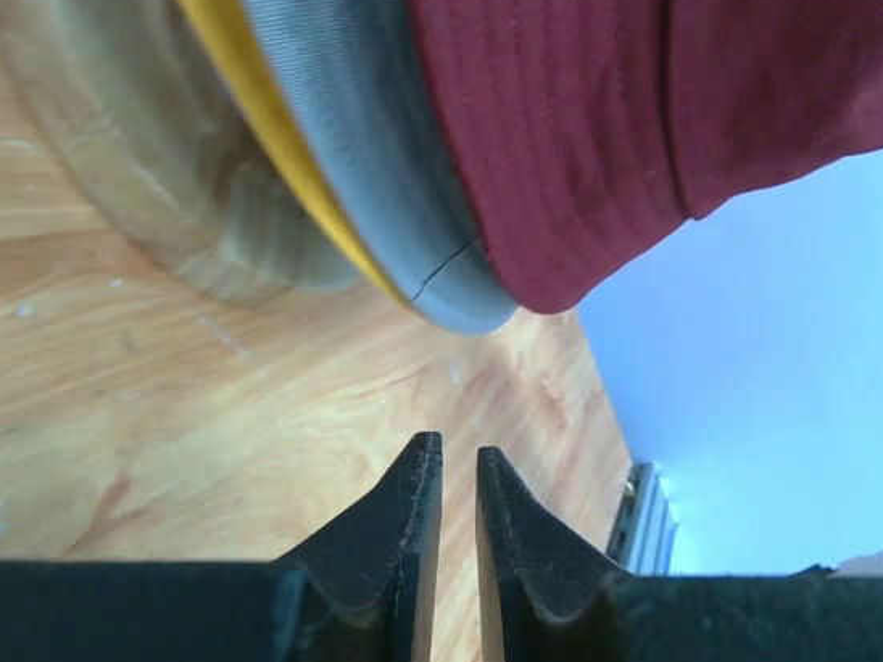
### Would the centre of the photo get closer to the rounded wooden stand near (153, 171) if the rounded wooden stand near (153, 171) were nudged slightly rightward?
Yes.

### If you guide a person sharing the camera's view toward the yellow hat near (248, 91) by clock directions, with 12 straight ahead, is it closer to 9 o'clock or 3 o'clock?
9 o'clock.

